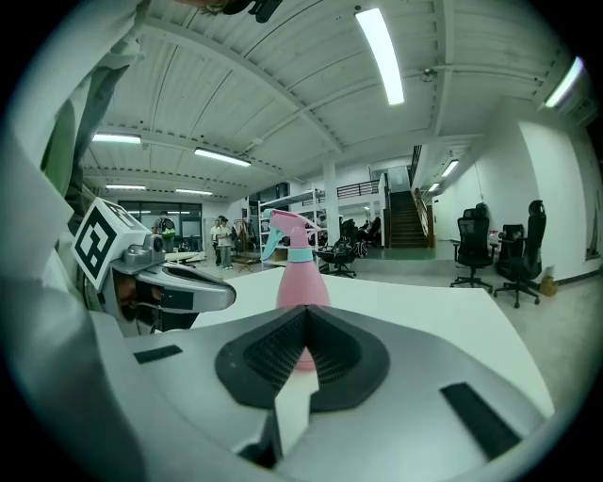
In the depth comparison of the point at [252, 211] and the point at [209, 176], the closer one is the point at [209, 176].
The estimated distance from the point at [209, 176] to the point at [358, 270] is 4.66 meters.
Measured from the camera, the point at [358, 270] is 2.86 meters away.
The camera sees the point at [391, 163] at a depth of 4.46 meters.
In this image, the depth of the point at [220, 292] is roughly 0.12 meters.
